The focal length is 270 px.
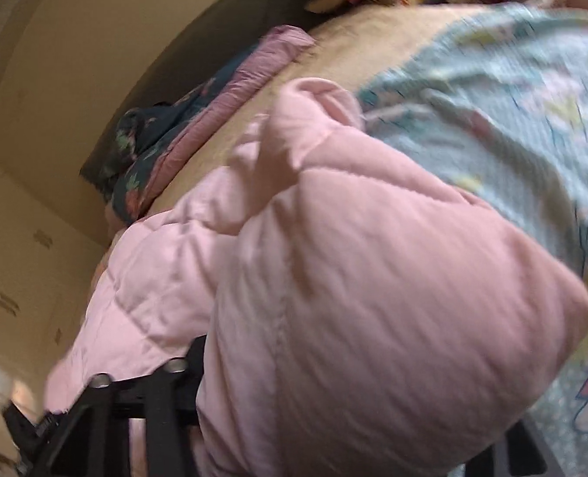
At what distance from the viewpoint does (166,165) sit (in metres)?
1.000

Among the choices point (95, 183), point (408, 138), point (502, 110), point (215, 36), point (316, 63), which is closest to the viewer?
point (502, 110)

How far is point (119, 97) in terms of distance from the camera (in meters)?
1.528

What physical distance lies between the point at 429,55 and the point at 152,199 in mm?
1180

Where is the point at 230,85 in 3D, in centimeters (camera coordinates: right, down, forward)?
(-24.9, -60.5, 91.4)

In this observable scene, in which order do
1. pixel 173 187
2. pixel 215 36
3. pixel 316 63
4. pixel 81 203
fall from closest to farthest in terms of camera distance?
pixel 316 63
pixel 173 187
pixel 215 36
pixel 81 203

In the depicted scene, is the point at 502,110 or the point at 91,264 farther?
the point at 91,264

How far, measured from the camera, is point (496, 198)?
12.4cm

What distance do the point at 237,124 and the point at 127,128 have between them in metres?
0.791

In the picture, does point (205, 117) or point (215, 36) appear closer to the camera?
point (205, 117)

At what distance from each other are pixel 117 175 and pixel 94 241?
1.573 meters

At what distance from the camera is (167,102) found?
58.06 inches

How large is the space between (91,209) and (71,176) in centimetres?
39.4

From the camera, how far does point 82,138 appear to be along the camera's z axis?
63.72 inches

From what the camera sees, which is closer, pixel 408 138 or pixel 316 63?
pixel 408 138

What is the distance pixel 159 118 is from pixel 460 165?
4.676 ft

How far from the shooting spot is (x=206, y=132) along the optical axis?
951mm

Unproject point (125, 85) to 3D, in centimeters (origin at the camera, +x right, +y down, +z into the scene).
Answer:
(-127.7, -117.0, 148.8)

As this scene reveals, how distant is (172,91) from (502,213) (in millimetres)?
1872

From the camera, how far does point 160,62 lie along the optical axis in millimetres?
1358

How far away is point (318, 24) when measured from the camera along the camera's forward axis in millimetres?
1282

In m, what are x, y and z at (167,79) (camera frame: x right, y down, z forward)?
(-0.839, -1.059, 1.405)

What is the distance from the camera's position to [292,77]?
658mm
